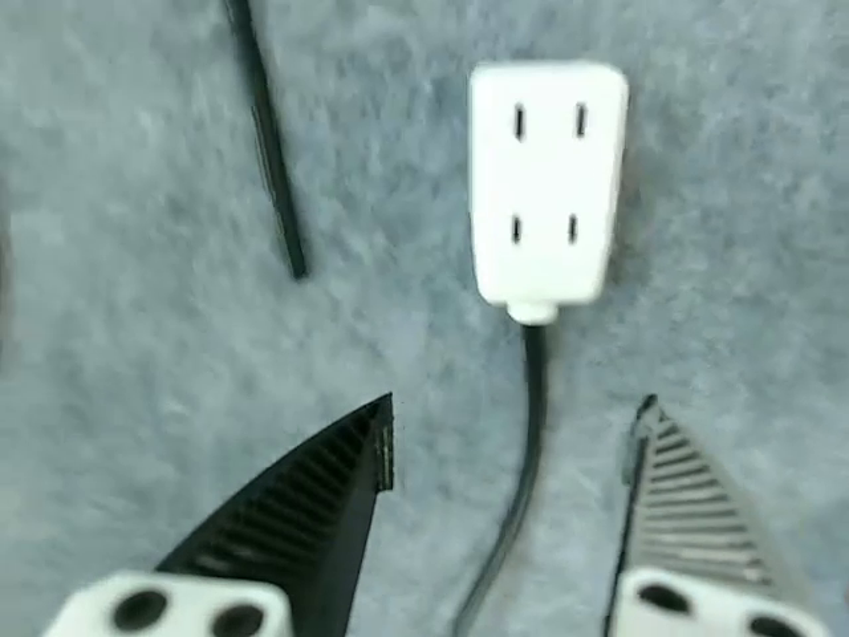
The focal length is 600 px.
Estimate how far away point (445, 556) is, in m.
0.19
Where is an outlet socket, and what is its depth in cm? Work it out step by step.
Location: (547, 179)
Opposite edges: (548, 61), (548, 323)
Apparent size = 323 - 61 = 262 px
True size ≈ 5.7 cm
Depth = focal length · true size / apparent size = 600 · 5.7 / 262 = 13.1 cm
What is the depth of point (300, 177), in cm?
14.2
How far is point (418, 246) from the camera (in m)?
0.15
